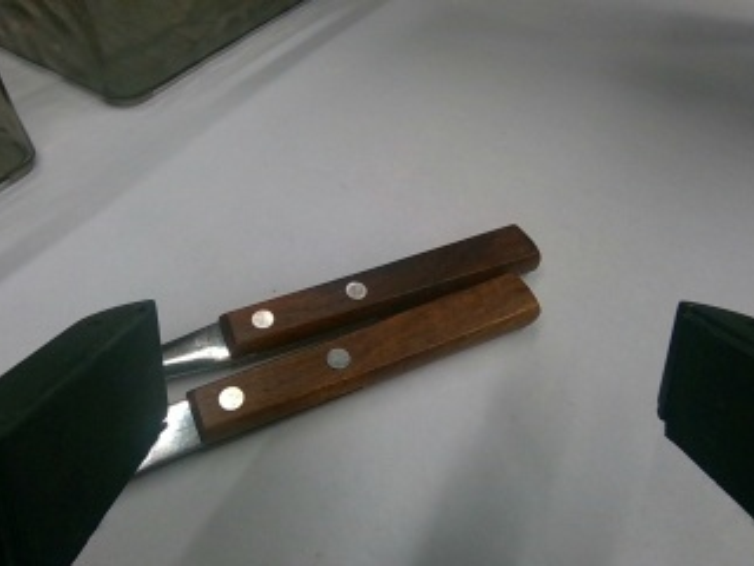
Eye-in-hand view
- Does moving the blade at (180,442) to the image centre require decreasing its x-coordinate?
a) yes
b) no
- b) no
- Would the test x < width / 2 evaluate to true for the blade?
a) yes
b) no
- a) yes
